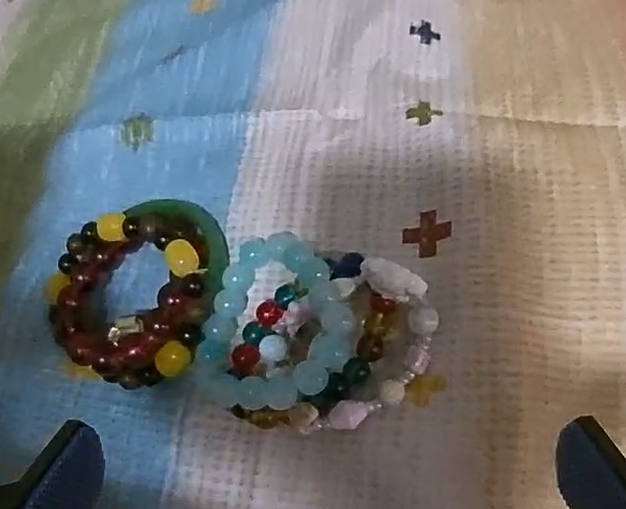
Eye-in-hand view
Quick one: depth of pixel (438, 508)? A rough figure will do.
Roughly 168 mm
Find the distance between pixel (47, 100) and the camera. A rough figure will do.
Roughly 315 mm
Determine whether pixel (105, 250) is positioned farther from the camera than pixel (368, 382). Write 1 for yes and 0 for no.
1
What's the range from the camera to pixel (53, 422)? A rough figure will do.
Roughly 213 mm
